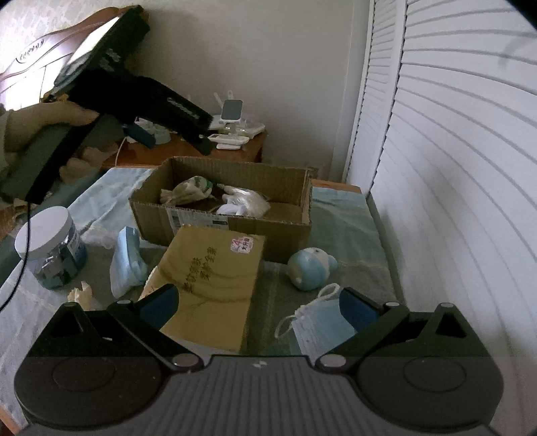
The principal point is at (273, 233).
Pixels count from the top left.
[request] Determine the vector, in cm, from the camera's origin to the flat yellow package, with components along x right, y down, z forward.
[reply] (-4.2, 4.5, 20.3)
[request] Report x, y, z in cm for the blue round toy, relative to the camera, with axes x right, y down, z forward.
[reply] (4.7, 3.9, 25.1)
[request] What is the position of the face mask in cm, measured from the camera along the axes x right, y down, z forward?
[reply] (4.2, 7.1, 17.3)
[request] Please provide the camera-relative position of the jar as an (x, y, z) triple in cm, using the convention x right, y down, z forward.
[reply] (-25.7, 2.1, 21.8)
